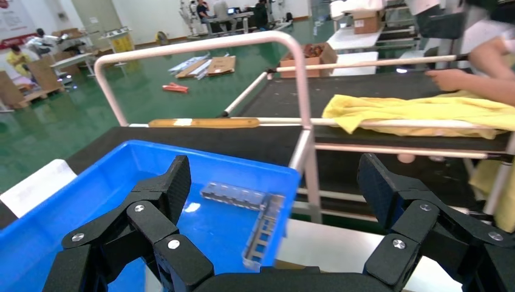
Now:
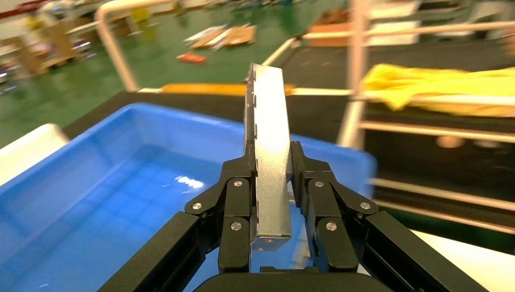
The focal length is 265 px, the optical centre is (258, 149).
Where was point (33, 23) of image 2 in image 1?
[15, 58]
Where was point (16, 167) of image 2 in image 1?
[36, 195]
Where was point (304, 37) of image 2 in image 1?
[277, 69]
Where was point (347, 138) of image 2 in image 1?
[296, 161]
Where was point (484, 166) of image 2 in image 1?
[435, 177]
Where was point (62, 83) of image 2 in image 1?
[45, 115]
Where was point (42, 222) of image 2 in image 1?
[64, 233]
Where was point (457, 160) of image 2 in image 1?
[412, 173]
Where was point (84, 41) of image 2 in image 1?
[68, 73]
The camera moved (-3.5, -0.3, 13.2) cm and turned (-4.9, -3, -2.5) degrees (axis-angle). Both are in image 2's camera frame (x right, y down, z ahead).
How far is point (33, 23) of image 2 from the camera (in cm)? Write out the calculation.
Match in image 1: (15, 58)
Lens distortion: small
Without the rotation = (15, 58) rotated by (4.9, 3, 2.5) degrees = (36, 26)
Disparity in x = 36 - 33 = 3 px, too small to triangulate
Depth: about 464.1 cm
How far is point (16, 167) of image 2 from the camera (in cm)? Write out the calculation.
Match in image 1: (36, 195)
Lens distortion: small
Without the rotation = (36, 195) rotated by (4.9, 3, 2.5) degrees = (59, 162)
Disparity in x = 59 - 16 = 43 px
Pixels from centre = 59 - 258 = -199 px
Depth = (focal length * move right - pixels from centre * move ahead) / disparity = (265 * (-3.5) - (-199) * 13.2) / 43 = (-927.5 - (-2626.8)) / 43 = 1699.3 / 43 = 39.5 cm
